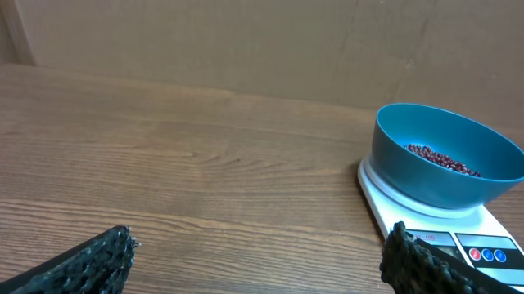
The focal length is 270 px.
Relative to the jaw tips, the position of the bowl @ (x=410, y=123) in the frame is higher.
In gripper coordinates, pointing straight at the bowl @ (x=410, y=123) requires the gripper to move down.
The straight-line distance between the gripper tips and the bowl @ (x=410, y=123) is 37.8 centimeters.
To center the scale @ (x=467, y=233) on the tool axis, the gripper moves 23.3 centimeters right and 14.8 centimeters down.
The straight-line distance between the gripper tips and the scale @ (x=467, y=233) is 31.8 centimeters.
